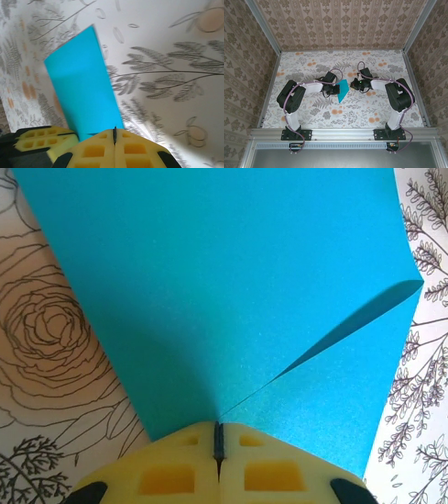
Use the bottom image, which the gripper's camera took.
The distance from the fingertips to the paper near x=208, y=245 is 5.0 centimeters.
